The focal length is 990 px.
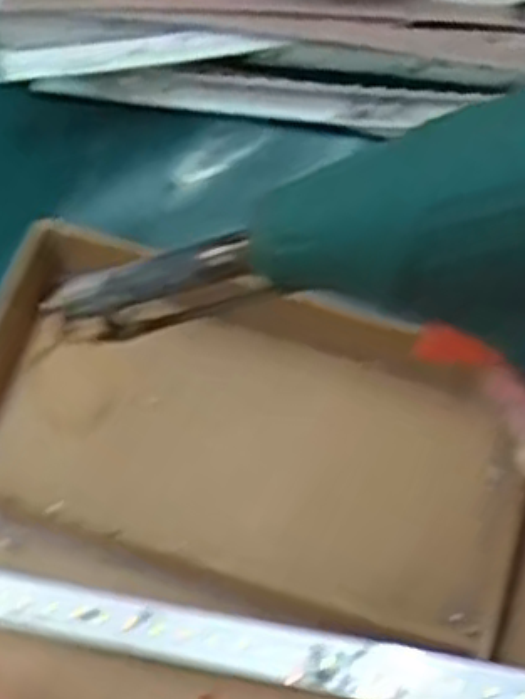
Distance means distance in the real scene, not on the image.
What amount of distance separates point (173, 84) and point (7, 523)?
20.5 centimetres

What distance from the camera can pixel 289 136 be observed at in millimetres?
446

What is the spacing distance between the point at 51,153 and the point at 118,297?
14.9cm

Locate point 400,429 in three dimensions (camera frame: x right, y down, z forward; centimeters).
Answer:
(5.0, 3.1, 36.8)

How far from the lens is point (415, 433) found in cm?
36.7

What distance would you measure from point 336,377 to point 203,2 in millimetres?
176

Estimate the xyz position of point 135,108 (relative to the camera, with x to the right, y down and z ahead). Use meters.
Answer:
(-0.057, -0.104, 0.441)

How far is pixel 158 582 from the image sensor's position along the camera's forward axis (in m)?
0.353

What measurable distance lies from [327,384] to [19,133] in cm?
17.9

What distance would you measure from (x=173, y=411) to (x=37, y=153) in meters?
0.137

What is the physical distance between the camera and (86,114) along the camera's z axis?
44.0 cm

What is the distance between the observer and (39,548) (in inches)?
14.01

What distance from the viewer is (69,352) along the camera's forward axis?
0.378 meters

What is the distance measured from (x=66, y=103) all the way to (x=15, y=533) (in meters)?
0.196

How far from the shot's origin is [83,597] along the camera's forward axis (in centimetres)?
33.7

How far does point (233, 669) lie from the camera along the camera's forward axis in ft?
1.067

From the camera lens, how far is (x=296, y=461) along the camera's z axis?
37.6cm

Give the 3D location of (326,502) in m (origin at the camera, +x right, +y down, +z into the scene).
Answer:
(0.024, 0.058, 0.374)
